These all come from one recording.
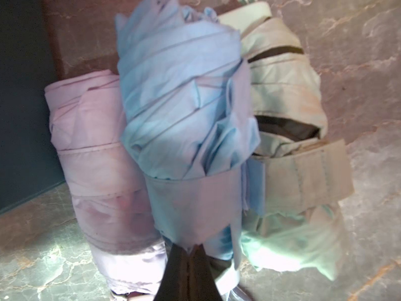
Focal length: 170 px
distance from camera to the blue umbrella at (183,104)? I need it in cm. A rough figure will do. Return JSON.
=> {"result_cm": 7}
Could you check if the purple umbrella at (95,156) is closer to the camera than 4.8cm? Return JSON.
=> {"result": false}
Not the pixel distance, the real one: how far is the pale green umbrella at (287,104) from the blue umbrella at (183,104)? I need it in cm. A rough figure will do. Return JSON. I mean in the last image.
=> {"result_cm": 6}
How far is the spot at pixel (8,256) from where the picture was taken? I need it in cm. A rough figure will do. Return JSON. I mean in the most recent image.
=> {"result_cm": 14}
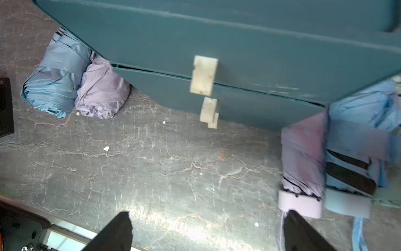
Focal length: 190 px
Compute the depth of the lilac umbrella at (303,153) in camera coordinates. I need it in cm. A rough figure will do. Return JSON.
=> {"result_cm": 25}
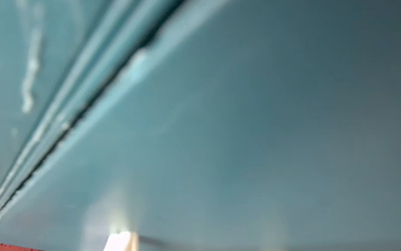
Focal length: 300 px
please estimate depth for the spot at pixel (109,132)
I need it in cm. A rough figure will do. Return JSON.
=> {"result_cm": 4}
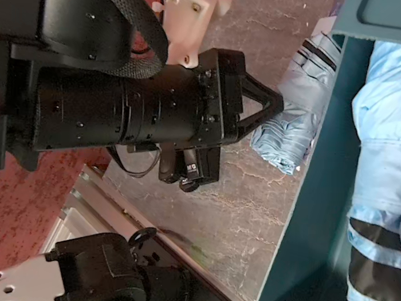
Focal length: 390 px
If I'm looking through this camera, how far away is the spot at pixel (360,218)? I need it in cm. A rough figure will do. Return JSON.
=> {"result_cm": 17}
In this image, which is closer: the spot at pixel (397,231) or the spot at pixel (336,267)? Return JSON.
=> {"result": "spot at pixel (397,231)"}
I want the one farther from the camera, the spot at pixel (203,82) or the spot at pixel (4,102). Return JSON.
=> {"result": "spot at pixel (203,82)"}
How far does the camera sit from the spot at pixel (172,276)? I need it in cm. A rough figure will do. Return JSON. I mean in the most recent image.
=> {"result_cm": 48}
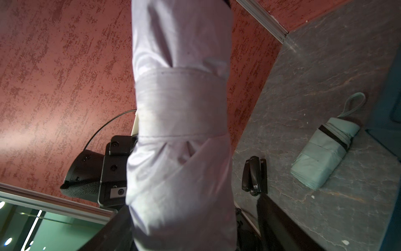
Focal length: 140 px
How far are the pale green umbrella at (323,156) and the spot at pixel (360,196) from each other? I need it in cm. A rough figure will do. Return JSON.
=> {"result_cm": 8}
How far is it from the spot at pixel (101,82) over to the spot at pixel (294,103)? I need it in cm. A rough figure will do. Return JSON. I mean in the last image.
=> {"result_cm": 68}
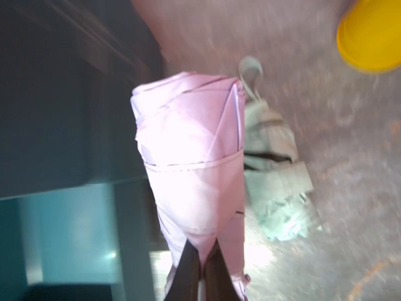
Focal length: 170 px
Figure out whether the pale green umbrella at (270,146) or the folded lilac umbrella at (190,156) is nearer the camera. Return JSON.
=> {"result": "folded lilac umbrella"}
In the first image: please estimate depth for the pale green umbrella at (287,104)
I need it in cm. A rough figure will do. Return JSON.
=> {"result_cm": 9}
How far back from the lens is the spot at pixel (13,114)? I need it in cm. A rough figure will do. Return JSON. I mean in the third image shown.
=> {"result_cm": 4}
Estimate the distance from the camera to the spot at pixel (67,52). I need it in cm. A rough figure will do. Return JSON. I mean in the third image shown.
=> {"result_cm": 3}
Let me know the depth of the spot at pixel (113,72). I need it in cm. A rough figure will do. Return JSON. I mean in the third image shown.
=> {"result_cm": 4}
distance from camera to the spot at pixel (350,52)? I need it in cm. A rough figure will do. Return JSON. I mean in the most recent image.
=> {"result_cm": 22}
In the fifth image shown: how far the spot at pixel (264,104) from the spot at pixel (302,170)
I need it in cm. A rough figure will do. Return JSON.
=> {"result_cm": 31}
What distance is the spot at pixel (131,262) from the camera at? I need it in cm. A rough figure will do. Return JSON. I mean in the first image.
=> {"result_cm": 11}
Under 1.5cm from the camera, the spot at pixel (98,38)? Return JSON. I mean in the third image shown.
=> {"result": false}
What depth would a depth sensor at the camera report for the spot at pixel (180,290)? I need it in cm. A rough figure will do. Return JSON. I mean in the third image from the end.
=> {"result_cm": 47}
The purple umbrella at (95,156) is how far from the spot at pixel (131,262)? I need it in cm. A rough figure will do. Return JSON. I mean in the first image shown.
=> {"result_cm": 7}
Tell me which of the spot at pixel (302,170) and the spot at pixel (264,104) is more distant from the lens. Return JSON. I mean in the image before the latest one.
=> {"result": "spot at pixel (264,104)"}
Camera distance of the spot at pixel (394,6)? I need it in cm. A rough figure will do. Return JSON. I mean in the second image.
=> {"result_cm": 8}
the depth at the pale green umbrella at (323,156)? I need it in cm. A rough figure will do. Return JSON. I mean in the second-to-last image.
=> {"result_cm": 30}
